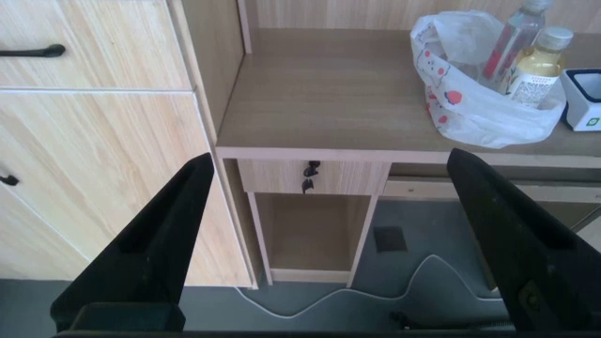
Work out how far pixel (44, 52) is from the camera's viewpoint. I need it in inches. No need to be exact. Approximately 16 inches
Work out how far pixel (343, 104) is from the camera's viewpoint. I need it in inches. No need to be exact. Approximately 24 inches
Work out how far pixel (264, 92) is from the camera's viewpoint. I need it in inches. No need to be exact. Approximately 25 inches
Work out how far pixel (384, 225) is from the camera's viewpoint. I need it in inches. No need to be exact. Approximately 47 inches
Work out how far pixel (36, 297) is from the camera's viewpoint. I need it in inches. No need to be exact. Approximately 41 inches
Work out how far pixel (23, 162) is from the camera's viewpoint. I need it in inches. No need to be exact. Approximately 23 inches
